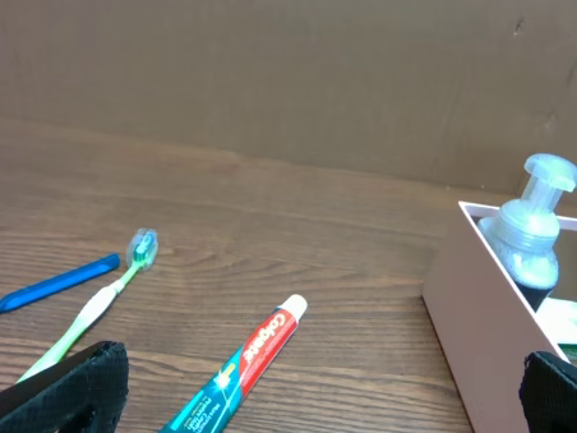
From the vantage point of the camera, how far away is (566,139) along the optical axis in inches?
22.54

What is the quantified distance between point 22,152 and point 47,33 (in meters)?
0.15

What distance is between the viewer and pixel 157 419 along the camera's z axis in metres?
0.25

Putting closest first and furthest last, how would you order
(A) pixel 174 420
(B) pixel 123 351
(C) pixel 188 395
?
(B) pixel 123 351, (A) pixel 174 420, (C) pixel 188 395

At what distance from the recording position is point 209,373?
285 mm

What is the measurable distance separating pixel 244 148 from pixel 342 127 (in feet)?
0.47

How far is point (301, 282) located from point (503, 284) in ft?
0.59

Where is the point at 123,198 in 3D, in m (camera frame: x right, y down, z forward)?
(-0.176, -0.019, 0.461)

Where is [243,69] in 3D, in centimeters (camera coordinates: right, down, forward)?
(-5.7, -19.0, 54.4)

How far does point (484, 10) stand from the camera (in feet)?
1.61

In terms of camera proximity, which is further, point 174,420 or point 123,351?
point 174,420

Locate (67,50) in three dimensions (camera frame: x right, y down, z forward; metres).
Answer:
(-0.276, -0.208, 0.542)

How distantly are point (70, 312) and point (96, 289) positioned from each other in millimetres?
27

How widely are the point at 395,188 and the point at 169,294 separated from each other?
36.1cm

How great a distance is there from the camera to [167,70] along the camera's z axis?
549 millimetres

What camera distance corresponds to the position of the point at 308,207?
0.50 meters

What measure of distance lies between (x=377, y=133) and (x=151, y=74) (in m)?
0.31

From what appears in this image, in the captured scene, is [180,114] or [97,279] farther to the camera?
[180,114]

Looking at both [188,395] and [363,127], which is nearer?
[188,395]

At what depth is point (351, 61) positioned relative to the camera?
532 mm

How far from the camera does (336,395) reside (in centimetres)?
28.2

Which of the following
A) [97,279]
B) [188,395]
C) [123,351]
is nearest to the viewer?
[123,351]

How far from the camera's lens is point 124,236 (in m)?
0.40
